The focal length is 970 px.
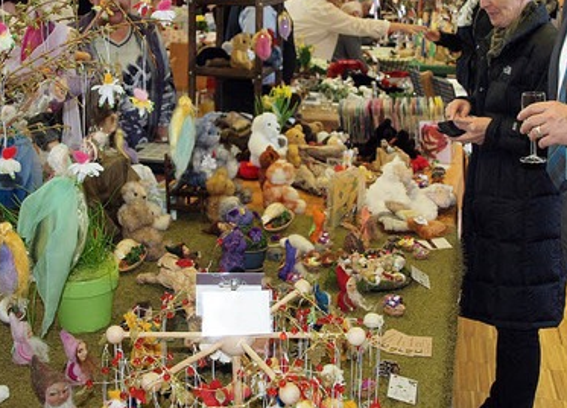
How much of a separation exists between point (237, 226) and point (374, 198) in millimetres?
630

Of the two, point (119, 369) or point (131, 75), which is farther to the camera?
point (131, 75)

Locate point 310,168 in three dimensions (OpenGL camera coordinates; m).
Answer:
(0.10, 0.13, -3.47)

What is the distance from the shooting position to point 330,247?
2688mm

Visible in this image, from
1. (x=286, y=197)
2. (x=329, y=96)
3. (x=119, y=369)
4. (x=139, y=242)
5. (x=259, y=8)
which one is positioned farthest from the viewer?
(x=329, y=96)

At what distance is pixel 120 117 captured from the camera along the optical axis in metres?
3.14

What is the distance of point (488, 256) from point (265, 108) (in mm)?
1230

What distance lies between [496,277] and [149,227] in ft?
3.29

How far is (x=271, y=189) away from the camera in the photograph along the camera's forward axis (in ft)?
10.00

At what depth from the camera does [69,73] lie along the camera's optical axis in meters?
2.62

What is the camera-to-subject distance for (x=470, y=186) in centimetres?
285

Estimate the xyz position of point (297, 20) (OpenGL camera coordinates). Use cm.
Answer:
(8, 112, -593)

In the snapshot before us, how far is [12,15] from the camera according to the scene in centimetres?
178

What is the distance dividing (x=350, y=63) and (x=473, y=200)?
3011 millimetres

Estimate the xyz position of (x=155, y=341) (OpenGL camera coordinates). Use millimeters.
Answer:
(-219, -236, -1685)

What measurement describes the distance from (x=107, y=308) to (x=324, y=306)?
1.56ft

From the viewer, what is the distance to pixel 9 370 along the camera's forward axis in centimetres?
195

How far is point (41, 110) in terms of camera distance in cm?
250

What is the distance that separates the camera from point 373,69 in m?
6.39

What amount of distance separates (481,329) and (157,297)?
2201 mm

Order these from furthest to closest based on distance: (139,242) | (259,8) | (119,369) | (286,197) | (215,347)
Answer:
1. (259,8)
2. (286,197)
3. (139,242)
4. (119,369)
5. (215,347)

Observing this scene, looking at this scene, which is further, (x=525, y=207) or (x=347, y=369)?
(x=525, y=207)

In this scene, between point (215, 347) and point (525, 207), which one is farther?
point (525, 207)
